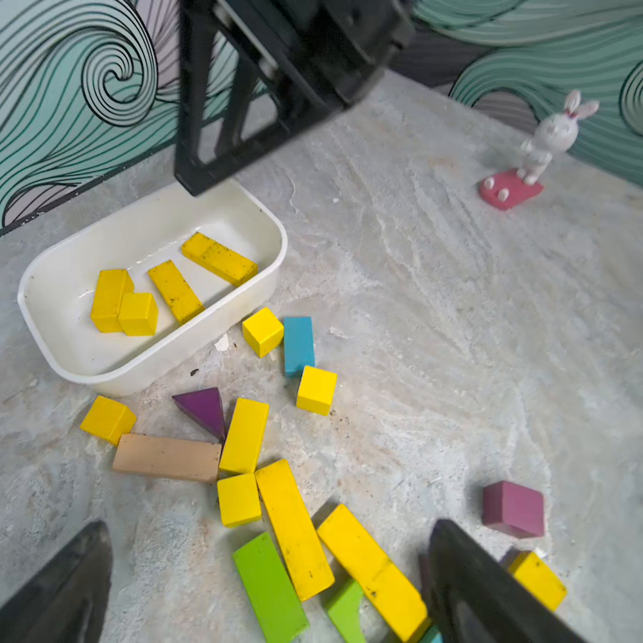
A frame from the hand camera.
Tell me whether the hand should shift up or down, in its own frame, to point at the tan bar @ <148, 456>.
down

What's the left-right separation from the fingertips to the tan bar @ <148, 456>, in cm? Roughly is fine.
left by 10 centimeters

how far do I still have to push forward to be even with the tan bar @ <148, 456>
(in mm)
165 millimeters

